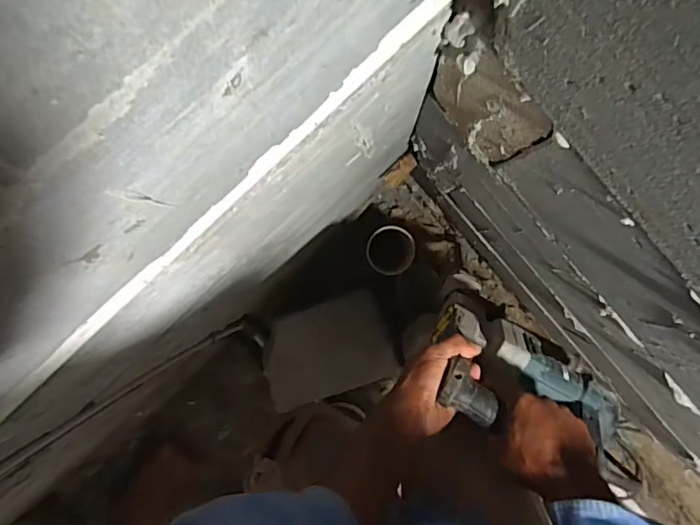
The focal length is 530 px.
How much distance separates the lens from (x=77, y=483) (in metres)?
1.30

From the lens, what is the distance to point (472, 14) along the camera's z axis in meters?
0.32

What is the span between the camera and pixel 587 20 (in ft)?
0.70

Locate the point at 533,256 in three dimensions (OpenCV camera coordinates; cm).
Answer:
(23.5, -0.7, 65.8)

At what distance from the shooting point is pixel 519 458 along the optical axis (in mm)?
511

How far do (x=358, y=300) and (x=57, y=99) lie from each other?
1.07 m

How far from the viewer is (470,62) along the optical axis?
35.9 centimetres

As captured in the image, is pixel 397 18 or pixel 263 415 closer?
pixel 397 18

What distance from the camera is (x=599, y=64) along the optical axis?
232 mm

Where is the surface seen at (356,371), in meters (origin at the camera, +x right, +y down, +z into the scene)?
(0.018, 0.244, 1.196)

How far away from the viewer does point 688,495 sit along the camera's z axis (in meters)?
1.14

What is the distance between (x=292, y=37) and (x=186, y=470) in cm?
125.5

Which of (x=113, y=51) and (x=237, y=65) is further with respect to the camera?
(x=237, y=65)

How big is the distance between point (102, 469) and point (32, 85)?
1371mm

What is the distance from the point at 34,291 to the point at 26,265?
3.1 cm

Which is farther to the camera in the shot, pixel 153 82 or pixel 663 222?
pixel 663 222

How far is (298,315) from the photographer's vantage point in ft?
3.91

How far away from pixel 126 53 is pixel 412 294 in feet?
3.52

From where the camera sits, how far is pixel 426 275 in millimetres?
1162

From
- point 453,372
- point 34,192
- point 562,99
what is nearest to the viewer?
point 34,192

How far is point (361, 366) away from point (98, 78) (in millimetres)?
1109

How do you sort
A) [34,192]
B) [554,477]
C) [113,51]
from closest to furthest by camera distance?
[113,51] < [34,192] < [554,477]

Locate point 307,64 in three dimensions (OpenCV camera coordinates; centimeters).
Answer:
(-1.7, -8.2, 22.0)
